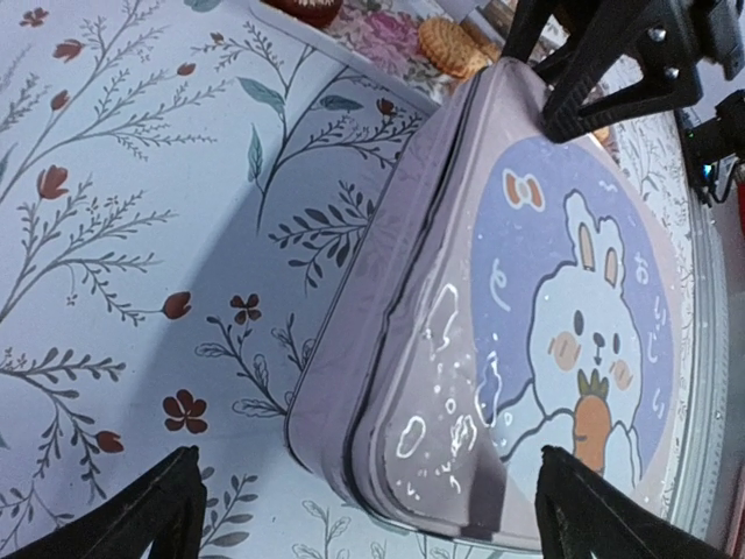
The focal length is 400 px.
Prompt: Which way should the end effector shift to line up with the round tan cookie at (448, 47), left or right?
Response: I'd say right.

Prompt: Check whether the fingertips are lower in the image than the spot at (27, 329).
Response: Yes.

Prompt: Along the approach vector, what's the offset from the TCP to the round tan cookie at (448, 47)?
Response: Roughly 192 mm.

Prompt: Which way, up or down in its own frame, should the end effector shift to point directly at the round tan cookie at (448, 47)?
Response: Move up.

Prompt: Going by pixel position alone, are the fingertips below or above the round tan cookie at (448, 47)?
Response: In the photo, the fingertips are below the round tan cookie at (448, 47).

